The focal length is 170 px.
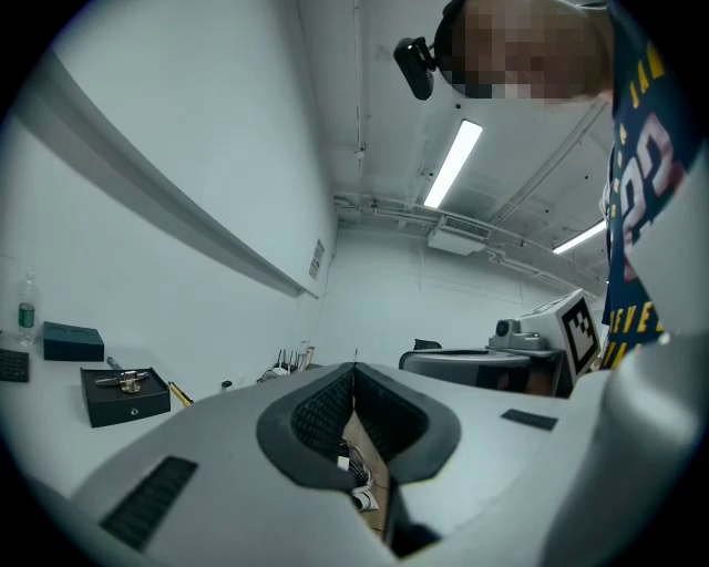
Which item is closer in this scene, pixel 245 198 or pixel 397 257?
pixel 245 198

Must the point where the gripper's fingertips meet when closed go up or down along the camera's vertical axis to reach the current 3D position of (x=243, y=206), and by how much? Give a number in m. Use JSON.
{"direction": "up", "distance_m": 0.526}

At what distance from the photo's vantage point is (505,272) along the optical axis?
9.712ft

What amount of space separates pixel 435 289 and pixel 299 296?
238.7 cm

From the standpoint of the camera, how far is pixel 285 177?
1.169 m

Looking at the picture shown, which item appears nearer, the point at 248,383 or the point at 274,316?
the point at 248,383

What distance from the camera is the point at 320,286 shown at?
2758mm

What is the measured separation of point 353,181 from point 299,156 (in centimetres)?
110.8

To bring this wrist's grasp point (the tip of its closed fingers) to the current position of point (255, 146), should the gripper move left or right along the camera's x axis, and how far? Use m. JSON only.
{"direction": "left", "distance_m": 0.606}

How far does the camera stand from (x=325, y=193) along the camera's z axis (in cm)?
211.5

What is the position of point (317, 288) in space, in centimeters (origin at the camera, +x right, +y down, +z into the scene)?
(-57.3, 5.4, 261.2)

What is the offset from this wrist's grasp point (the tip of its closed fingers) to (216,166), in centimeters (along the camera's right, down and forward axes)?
(-67.3, -63.1, 46.2)

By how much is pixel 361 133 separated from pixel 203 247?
70.13 inches

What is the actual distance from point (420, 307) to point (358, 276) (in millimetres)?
1255

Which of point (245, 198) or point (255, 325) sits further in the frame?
point (255, 325)

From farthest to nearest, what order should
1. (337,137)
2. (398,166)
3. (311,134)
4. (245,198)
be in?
(398,166)
(337,137)
(311,134)
(245,198)

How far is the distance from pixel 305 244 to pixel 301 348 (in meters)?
1.599

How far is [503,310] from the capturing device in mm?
2767

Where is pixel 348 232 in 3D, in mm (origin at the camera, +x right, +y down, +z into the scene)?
(-102, -1069, 3262)

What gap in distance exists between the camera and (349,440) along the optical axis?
1243 millimetres

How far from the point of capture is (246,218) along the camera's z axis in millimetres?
897

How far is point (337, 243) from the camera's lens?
320.3cm

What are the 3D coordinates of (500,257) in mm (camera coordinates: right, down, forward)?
(2767, -523, 2538)

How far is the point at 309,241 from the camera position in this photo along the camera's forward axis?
6.543 feet

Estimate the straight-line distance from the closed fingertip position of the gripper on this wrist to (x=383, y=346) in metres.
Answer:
2.829

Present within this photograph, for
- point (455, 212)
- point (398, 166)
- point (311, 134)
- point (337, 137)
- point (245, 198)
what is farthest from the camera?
point (455, 212)

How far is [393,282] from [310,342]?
1.812 m
